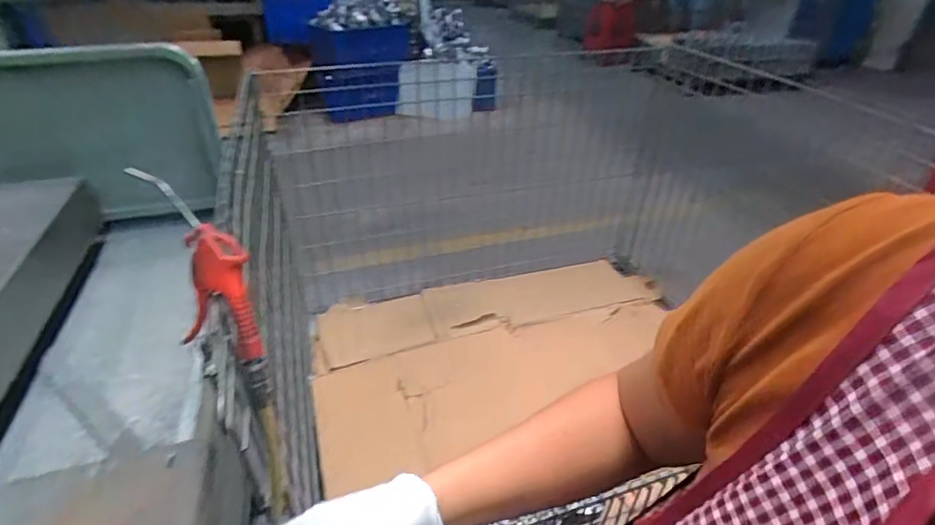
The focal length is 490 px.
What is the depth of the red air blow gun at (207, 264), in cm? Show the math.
Endpoints: (125, 168), (261, 358)
True span ≈ 22.8 cm
Span in the image = √((261 - 125)² + (358 - 168)²) = 234 px
Distance from the camera = focal length × true span / span in the image = 490 × 22.8 / 234 = 47.7 cm
